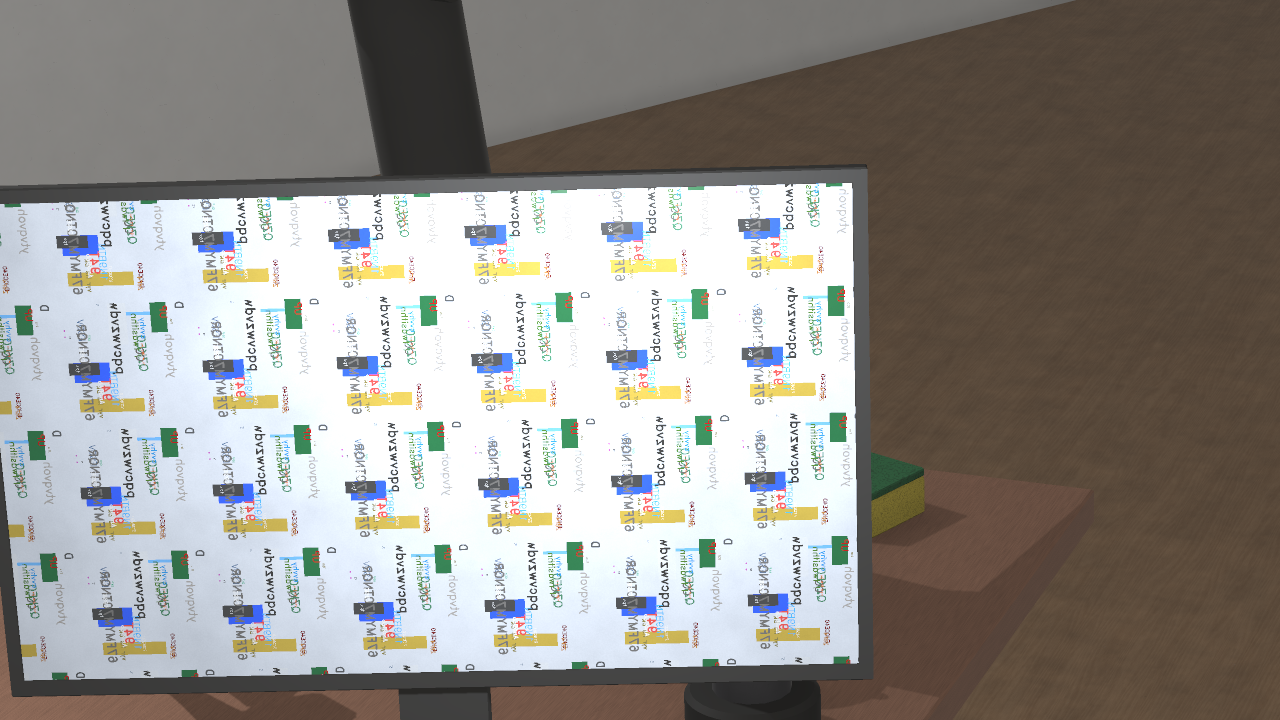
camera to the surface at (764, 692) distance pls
2.43 meters
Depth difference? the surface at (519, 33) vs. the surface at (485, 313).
4.09 meters
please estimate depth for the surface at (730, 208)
2.11 meters
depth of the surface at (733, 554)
2.18 meters
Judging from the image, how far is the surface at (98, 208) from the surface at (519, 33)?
4.14 meters
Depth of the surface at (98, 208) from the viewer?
2.12 meters
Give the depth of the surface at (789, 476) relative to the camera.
2.17 meters
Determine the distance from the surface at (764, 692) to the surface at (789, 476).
0.30 meters
